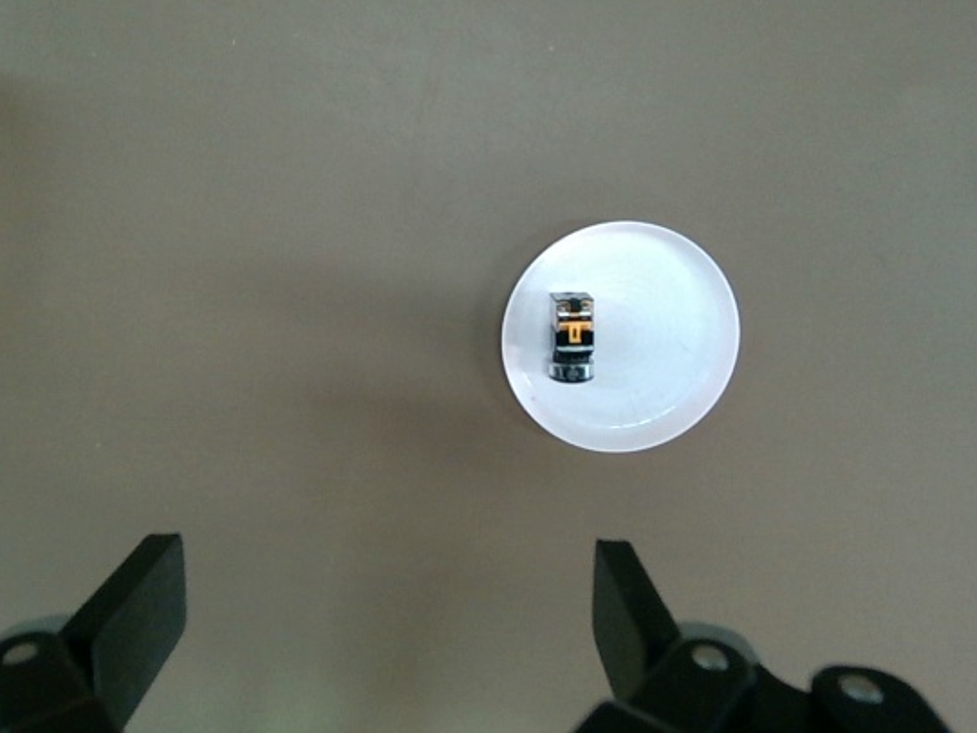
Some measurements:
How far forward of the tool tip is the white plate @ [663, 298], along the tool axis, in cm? About 39.0 centimeters, forward only.
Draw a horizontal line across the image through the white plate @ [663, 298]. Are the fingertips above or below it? The fingertips appear below the white plate @ [663, 298] in the image.
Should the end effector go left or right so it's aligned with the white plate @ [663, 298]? Right, that's it.
